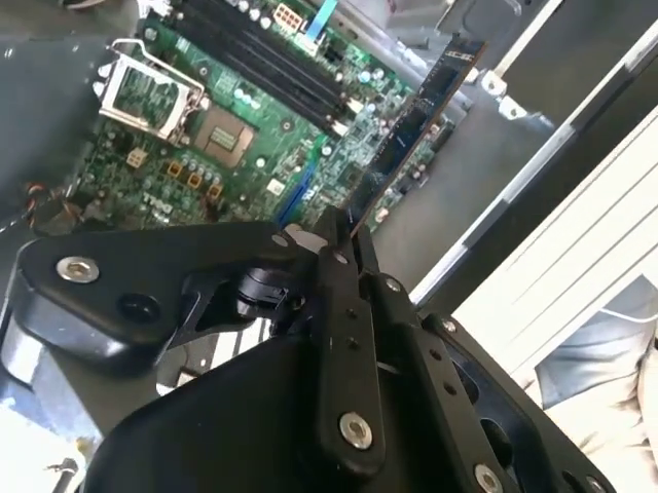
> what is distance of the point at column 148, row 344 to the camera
Approx. 6.7 cm.
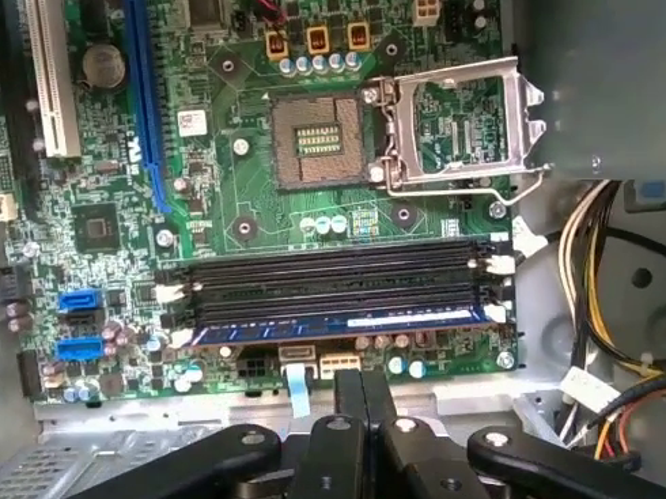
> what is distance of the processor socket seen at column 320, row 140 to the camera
Approx. 24.6 cm.
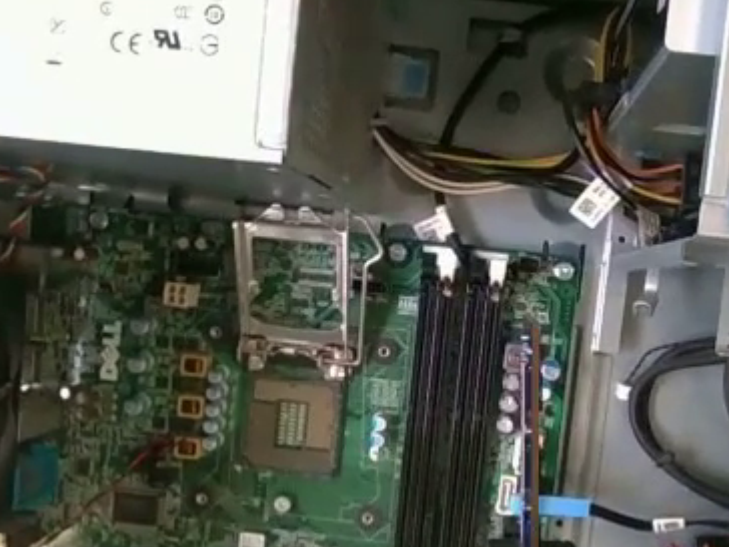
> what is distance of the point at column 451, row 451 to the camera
Approx. 33.5 cm.
